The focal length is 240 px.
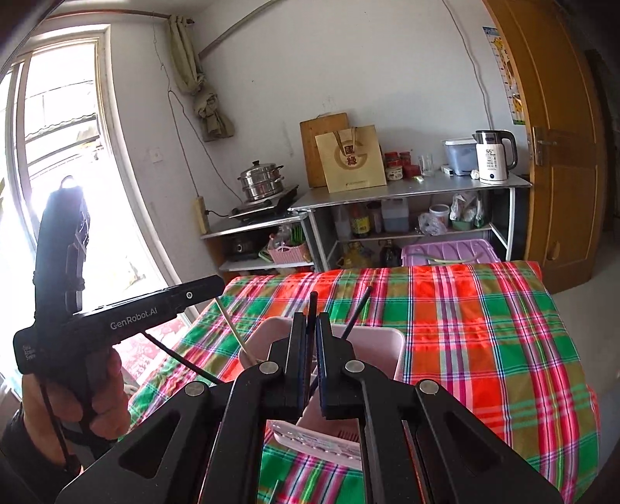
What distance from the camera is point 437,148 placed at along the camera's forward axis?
1.136m

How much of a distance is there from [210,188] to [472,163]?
1578 millimetres

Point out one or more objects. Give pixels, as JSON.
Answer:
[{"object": "window", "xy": [58, 155]}, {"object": "black chopstick", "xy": [312, 306]}]

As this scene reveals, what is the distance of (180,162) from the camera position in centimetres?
122.7

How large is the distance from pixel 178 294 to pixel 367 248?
145.4 cm

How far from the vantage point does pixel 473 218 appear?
3.679 feet

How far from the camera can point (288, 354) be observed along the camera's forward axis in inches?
3.45

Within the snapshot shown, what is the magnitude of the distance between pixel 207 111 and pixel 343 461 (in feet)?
5.988

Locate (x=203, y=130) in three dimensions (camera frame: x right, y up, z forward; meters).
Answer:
(-0.724, 0.896, 1.361)

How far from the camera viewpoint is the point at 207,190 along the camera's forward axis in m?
1.428

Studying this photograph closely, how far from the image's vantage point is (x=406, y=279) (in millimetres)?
448

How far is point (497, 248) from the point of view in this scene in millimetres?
1008

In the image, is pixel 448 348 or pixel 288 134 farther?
pixel 288 134

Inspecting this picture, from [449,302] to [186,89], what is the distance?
5.860 feet

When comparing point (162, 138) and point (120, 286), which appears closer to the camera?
point (162, 138)

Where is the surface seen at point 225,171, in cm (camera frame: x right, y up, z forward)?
(-59.4, 64.2, 157.1)

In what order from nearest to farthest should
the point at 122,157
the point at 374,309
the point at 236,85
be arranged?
the point at 374,309 < the point at 122,157 < the point at 236,85

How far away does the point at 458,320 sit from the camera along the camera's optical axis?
0.322 metres
